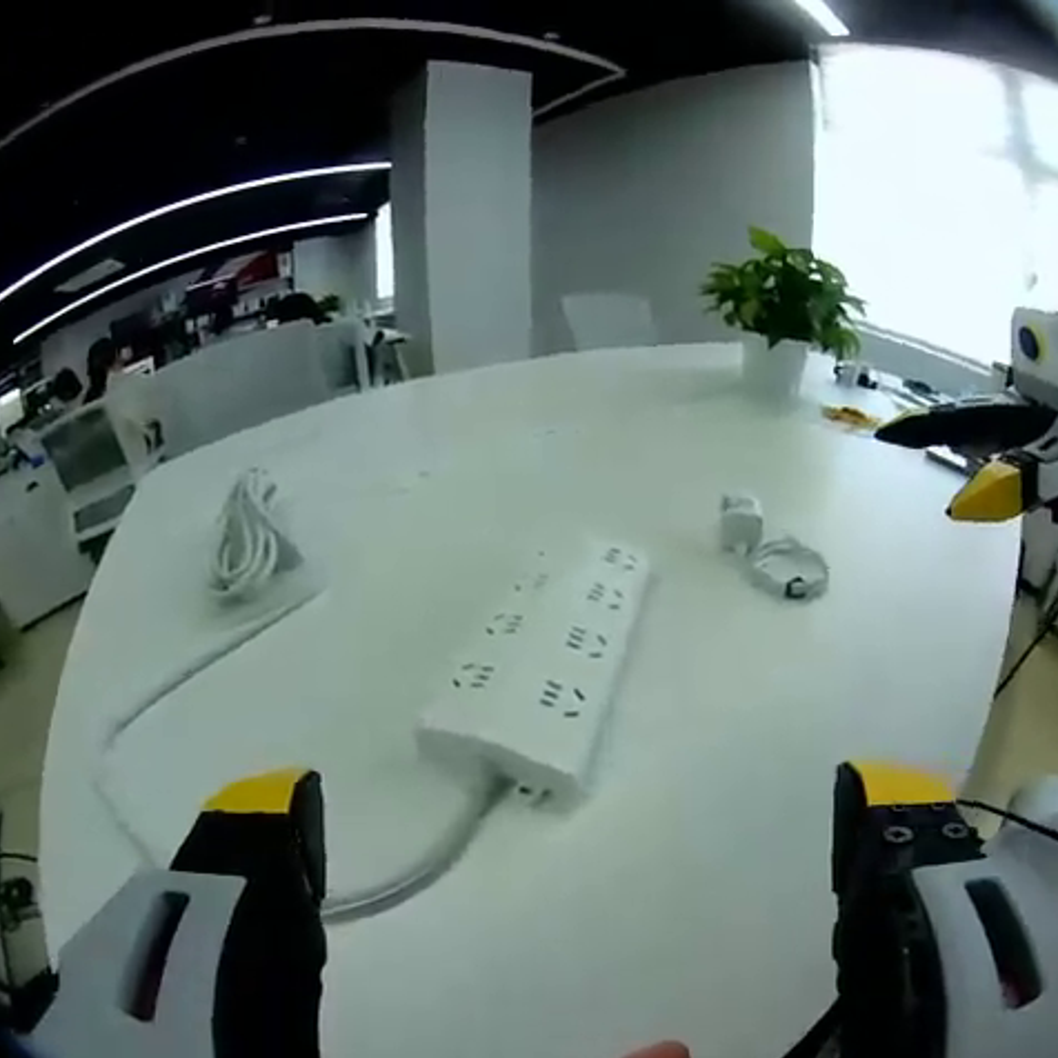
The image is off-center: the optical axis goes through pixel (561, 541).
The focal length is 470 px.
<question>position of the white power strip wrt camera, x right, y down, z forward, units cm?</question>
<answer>(-1.3, 5.9, 25.4)</answer>
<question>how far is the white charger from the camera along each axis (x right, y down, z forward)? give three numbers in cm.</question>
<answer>(14.9, -2.6, 38.1)</answer>
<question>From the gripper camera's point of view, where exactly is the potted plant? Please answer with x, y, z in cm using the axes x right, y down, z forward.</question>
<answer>(42.7, -49.3, 74.8)</answer>
